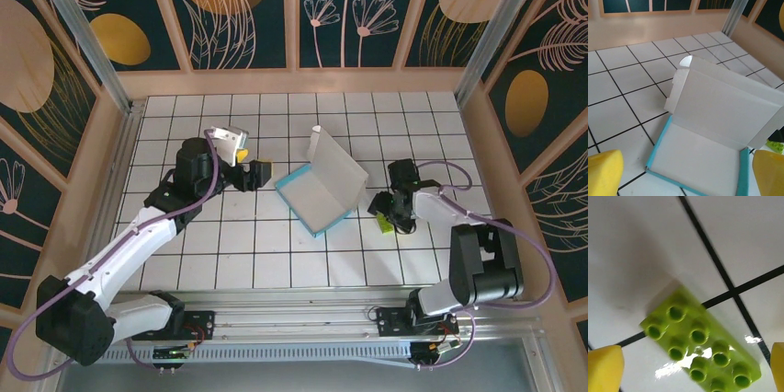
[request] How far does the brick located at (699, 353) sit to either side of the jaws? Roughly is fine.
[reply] 2 mm right
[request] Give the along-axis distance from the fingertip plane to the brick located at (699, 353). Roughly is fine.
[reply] around 10 mm
